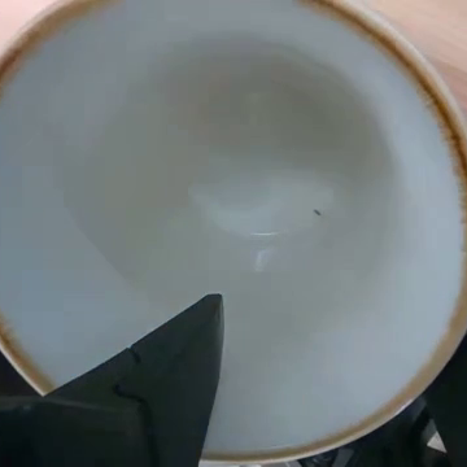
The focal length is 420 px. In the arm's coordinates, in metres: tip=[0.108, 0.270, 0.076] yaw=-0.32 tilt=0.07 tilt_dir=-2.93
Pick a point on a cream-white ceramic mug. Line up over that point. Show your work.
Cream-white ceramic mug: pixel (278, 193)
Spot straight below the gripper: (308, 201)
Error right in the picture ≈ -0.012 m
Error up in the picture ≈ 0.013 m
Picture right, in the arm's axes = (cos(yaw), sin(yaw)) = (cos(-0.32), sin(-0.32)) = (0.949, -0.315)
Picture up, in the arm's axes = (-sin(yaw), cos(yaw)) = (0.315, 0.949)
Move = error right × picture right + error up × picture up = -0.012 × (0.949, -0.315) + 0.013 × (0.315, 0.949) = (-0.007, 0.016) m
Target = tip + move = (0.108, 0.270) + (-0.007, 0.016) = (0.101, 0.286) m
Length of the move = √((-0.007)² + 0.016²) = 0.017 m
Lined up before moving (within 0.02 m)? 0.017 < 0.02, so yes
